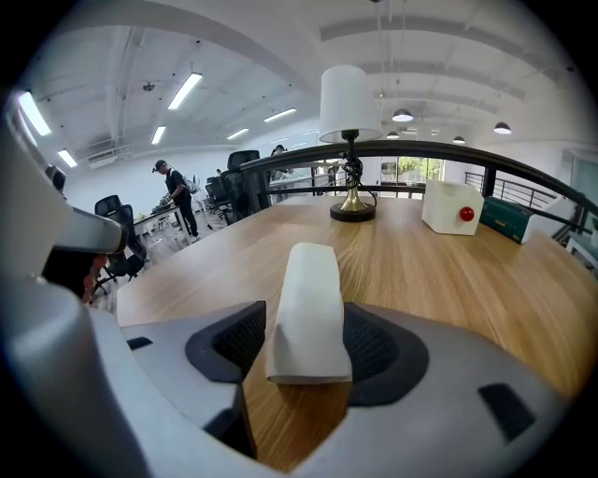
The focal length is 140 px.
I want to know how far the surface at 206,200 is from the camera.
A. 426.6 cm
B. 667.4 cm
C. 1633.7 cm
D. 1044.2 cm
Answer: A.
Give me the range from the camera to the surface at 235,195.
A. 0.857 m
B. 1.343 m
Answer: B.
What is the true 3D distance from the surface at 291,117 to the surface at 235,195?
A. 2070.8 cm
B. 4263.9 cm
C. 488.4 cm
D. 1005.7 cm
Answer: C.
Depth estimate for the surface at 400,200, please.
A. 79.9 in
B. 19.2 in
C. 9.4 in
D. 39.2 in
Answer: B.
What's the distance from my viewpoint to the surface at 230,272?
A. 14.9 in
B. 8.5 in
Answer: B.
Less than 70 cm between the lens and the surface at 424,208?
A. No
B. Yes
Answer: B.
